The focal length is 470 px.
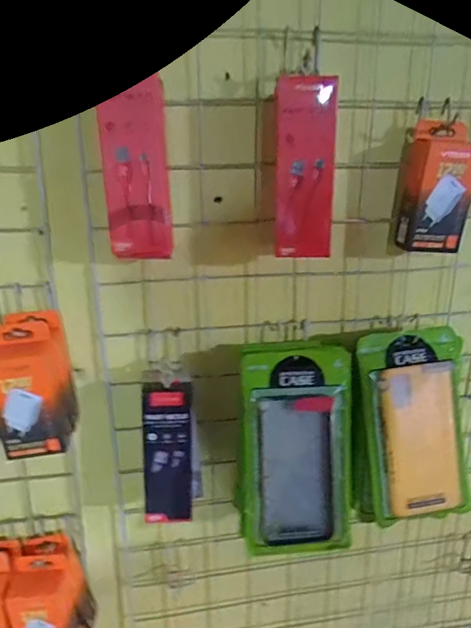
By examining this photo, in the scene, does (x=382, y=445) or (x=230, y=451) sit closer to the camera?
(x=382, y=445)

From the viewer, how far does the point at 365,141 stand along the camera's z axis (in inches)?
19.05

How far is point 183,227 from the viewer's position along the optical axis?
487 millimetres

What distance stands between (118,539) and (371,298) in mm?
433

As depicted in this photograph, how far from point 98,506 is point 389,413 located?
36.2 cm

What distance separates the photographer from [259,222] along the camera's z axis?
0.497 m

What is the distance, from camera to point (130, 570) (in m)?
0.608

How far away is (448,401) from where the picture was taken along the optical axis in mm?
525

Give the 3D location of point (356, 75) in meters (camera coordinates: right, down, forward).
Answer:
(0.120, -0.236, 0.467)

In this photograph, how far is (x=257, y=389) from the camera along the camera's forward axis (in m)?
0.486

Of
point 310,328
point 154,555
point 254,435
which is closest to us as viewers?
point 254,435

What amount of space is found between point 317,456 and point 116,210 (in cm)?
32.0

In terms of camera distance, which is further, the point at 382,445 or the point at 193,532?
the point at 193,532

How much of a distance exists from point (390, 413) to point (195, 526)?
0.294m

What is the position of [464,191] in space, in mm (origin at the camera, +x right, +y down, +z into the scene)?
(226, -121, 467)

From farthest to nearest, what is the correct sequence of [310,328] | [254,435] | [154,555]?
1. [154,555]
2. [310,328]
3. [254,435]

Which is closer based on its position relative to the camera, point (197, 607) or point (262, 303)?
point (262, 303)

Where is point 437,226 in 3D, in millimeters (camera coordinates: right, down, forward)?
(203, -88, 475)

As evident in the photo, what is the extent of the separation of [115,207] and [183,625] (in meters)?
0.578

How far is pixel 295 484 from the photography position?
497 mm

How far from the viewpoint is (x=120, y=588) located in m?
0.612

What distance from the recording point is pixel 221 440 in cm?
56.4

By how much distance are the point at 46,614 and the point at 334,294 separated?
0.468 metres
